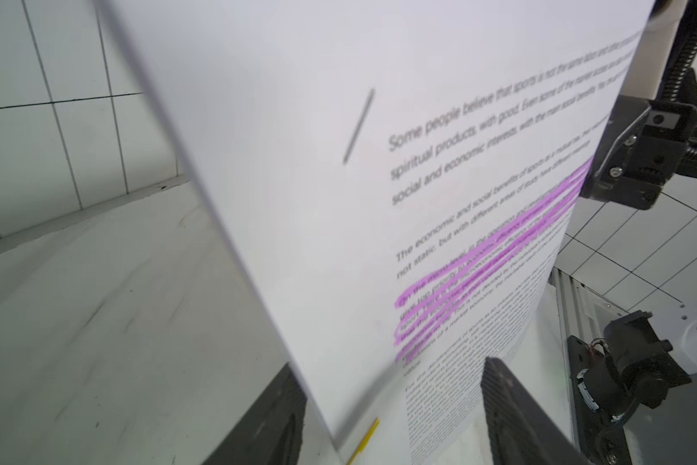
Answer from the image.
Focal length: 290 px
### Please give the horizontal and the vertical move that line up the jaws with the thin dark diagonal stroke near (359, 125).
0.5 centimeters left; 7.7 centimeters up.

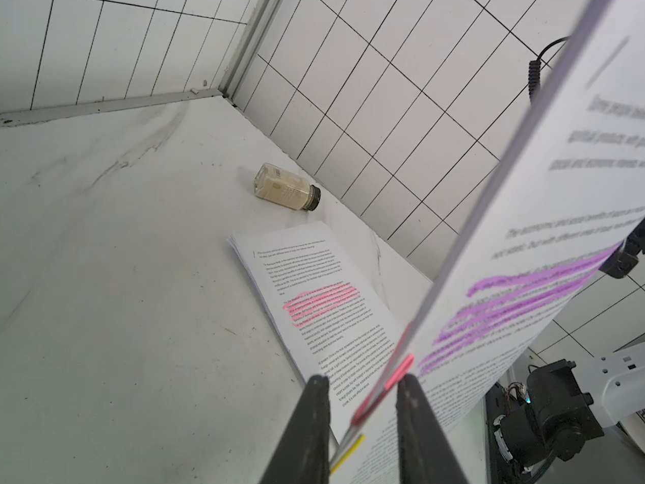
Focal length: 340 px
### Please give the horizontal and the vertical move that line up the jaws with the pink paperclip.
1.2 centimeters right; 0.8 centimeters up.

